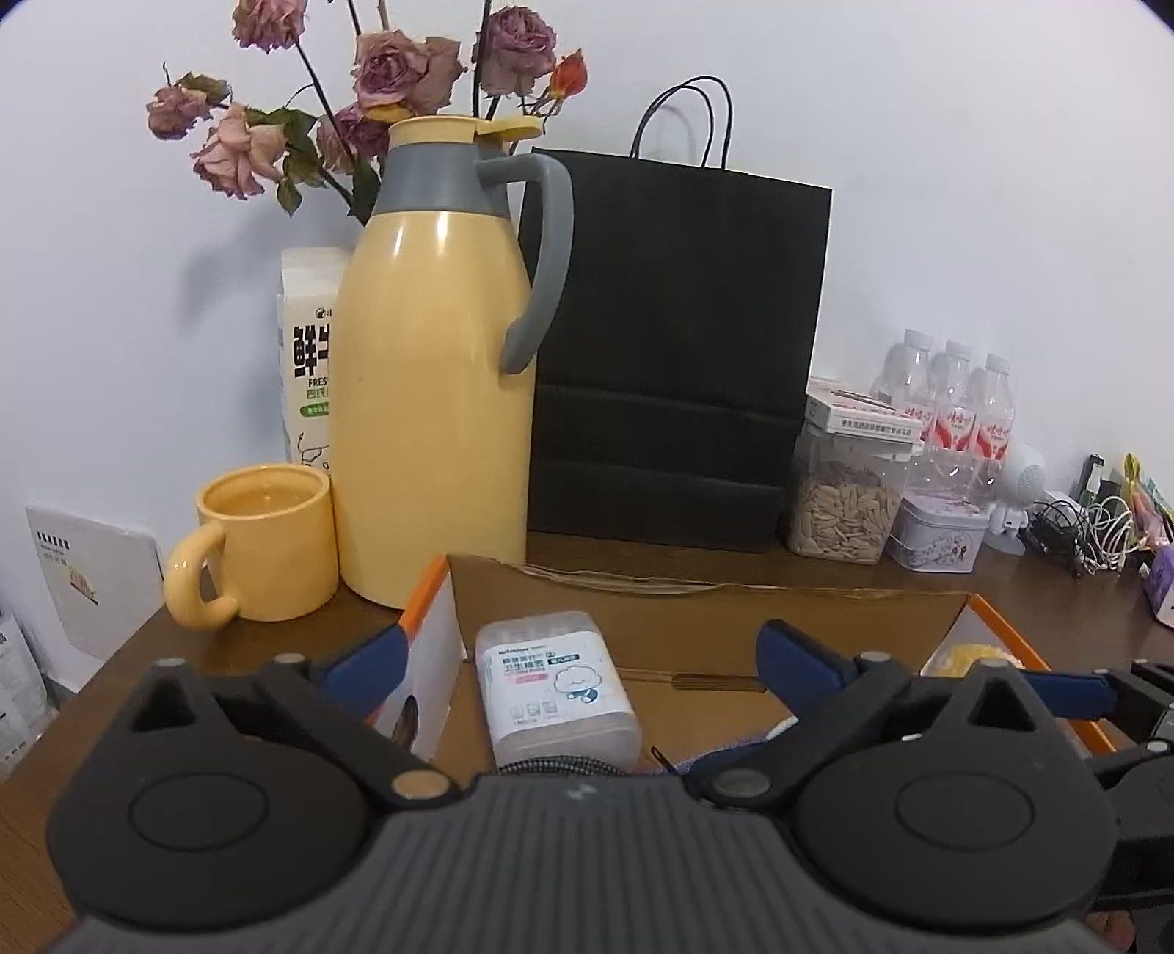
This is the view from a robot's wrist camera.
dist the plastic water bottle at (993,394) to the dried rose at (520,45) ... 59.3 centimetres.
